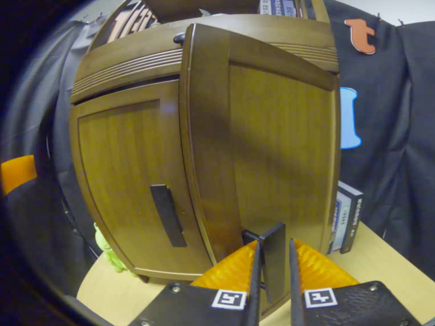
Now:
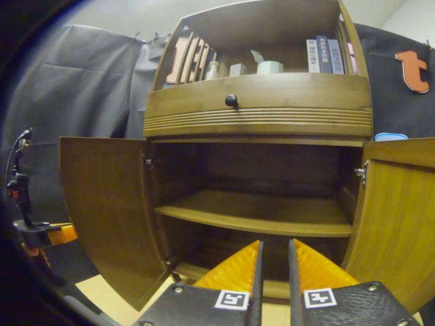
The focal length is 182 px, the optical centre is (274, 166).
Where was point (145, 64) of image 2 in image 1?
[82, 42]
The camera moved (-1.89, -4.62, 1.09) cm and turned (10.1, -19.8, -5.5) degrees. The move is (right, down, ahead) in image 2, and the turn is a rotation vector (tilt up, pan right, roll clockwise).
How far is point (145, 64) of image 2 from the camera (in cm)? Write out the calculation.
In image 1: (82, 42)
Lens distortion: too large to triangulate
Depth ≈ 57.2 cm
